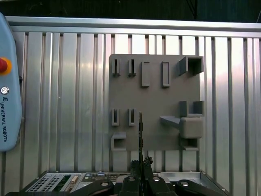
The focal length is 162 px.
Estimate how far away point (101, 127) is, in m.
0.363
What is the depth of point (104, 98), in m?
0.365
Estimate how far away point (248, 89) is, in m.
0.379
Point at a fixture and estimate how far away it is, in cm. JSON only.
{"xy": [155, 98], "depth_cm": 36.3}
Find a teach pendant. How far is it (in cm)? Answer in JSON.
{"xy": [8, 81], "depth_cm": 32.5}
